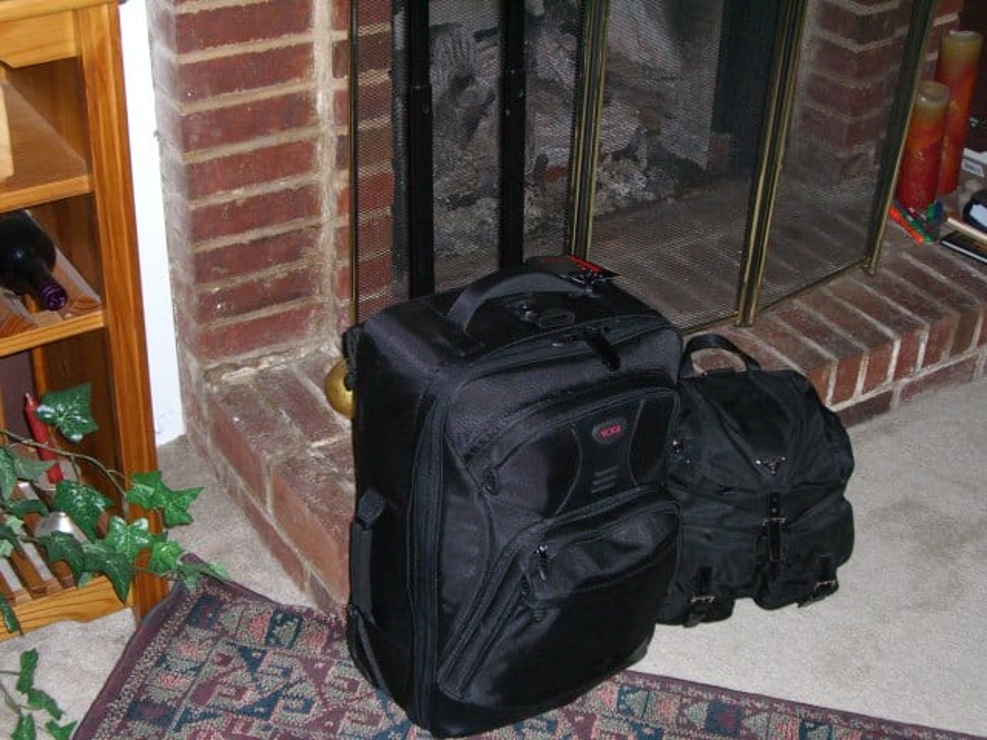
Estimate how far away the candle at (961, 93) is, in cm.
298.2
